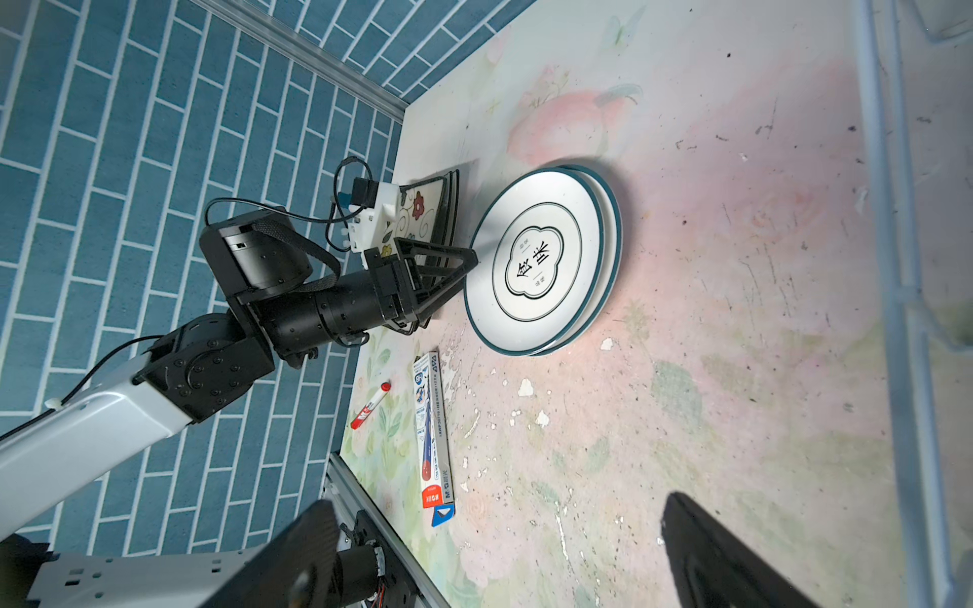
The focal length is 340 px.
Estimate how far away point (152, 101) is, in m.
0.54
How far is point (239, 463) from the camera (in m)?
0.65
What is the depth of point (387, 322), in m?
0.33
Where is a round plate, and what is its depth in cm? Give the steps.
Location: (538, 245)
Opposite edges: (519, 355), (551, 169)
Size in the image = sqrt((551 - 519)**2 + (355 - 169)**2) = 189 px
Physical size ~ 18.0 cm
Distance = focal length * physical size / size in the image = 340 * 18.0 / 189 = 32.4 cm
